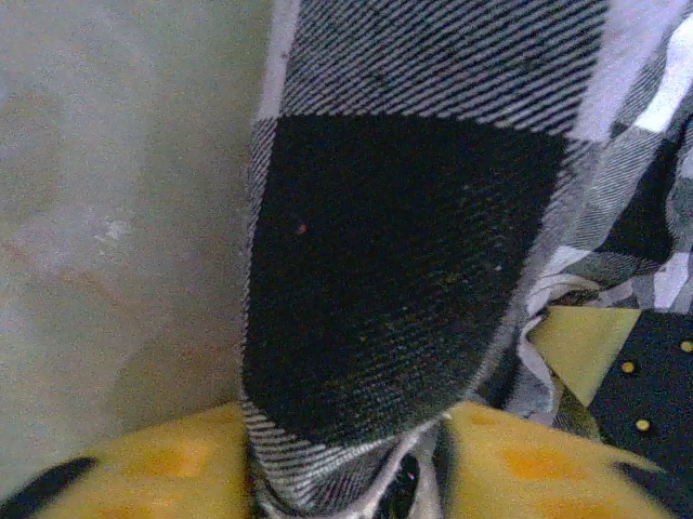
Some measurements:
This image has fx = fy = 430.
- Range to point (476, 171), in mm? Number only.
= 57
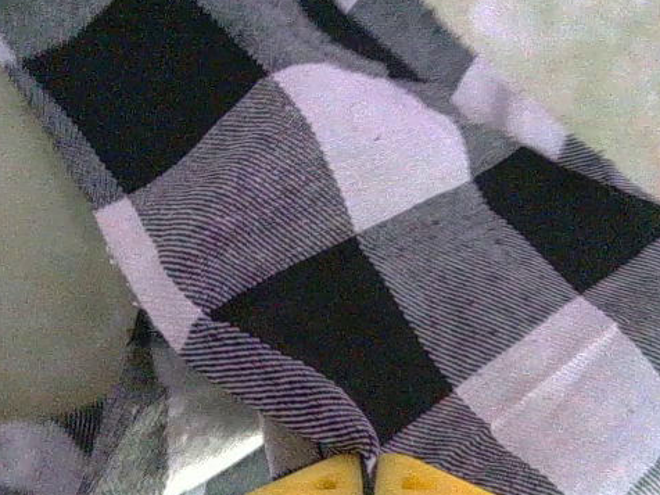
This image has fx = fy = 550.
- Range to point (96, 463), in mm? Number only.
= 106
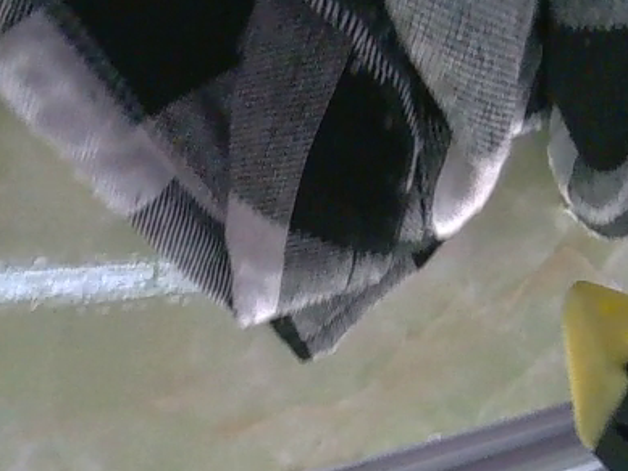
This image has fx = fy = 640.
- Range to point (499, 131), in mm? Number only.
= 97
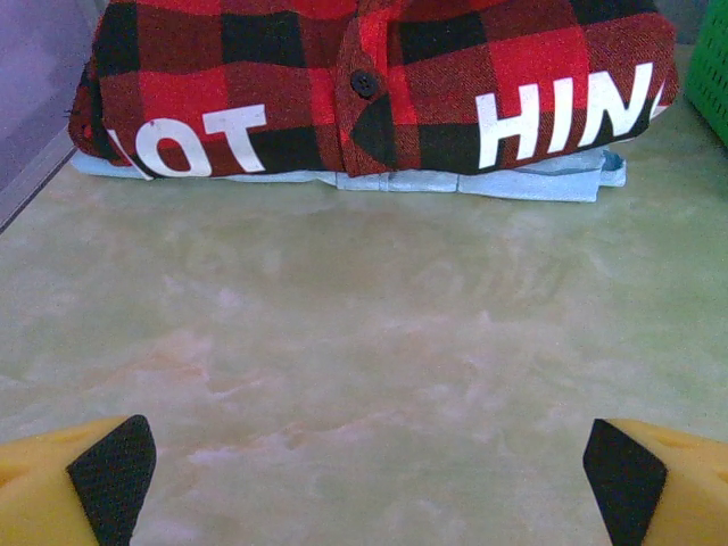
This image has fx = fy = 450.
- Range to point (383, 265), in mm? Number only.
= 218
